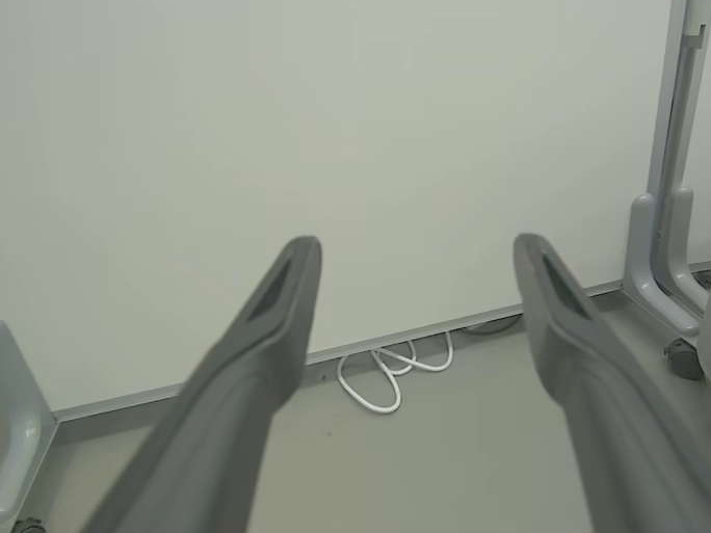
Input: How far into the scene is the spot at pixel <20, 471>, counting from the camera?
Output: 0.707 metres
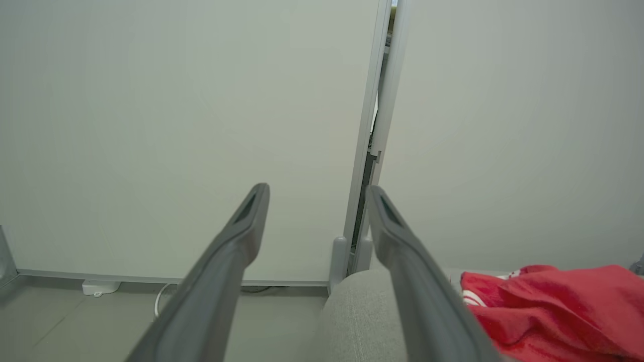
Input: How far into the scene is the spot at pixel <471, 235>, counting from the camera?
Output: 0.752 metres
